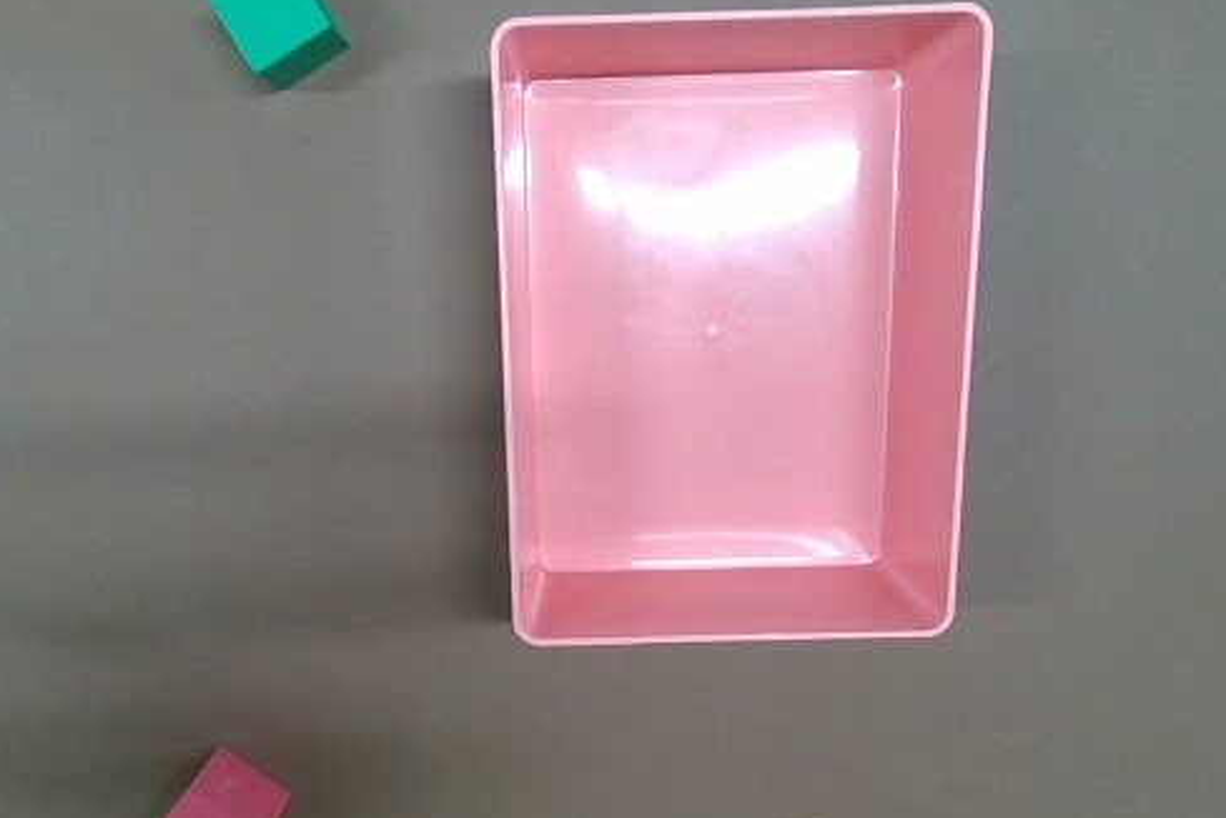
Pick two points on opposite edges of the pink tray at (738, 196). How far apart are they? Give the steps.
Physical span: about 32.3 cm
Edges: (739, 13), (755, 635)
Apparent span = sqrt((755 - 739)^2 + (635 - 13)^2) = 622 px
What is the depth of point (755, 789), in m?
0.665
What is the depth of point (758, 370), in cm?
59.6
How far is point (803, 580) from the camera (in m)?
0.598
